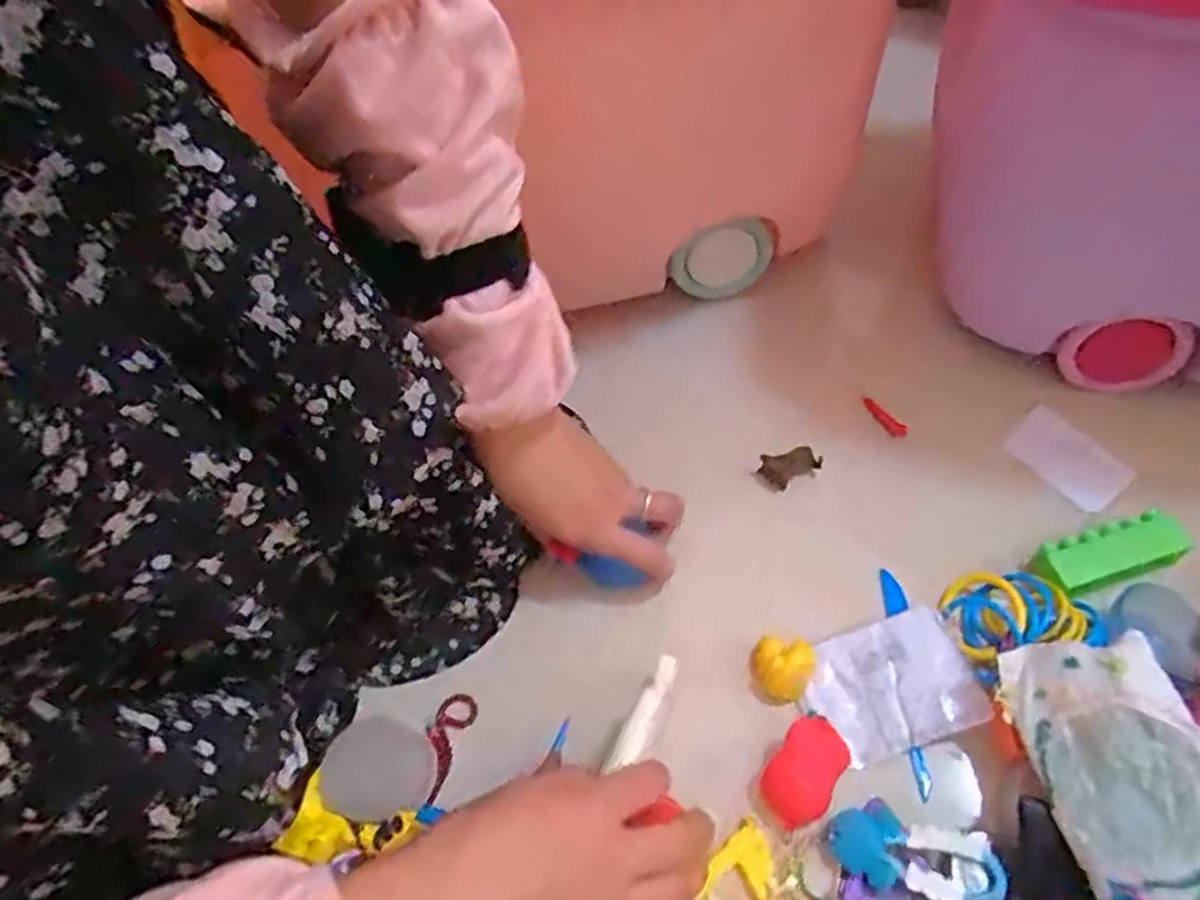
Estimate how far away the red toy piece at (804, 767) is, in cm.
39.0
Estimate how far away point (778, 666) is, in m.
0.41
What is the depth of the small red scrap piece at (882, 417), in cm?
54.1
